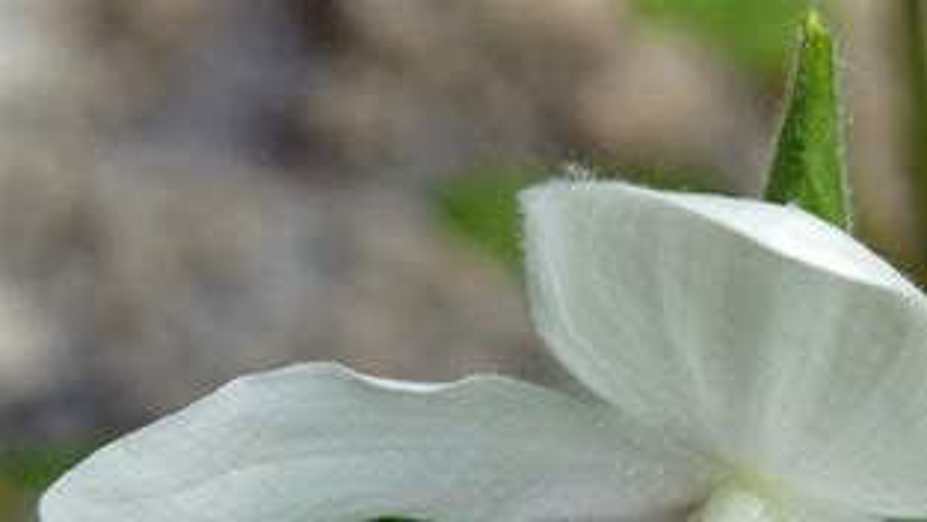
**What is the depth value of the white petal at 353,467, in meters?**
Looks like 0.256 meters.

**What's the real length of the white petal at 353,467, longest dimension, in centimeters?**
Probably 4.4 centimeters.

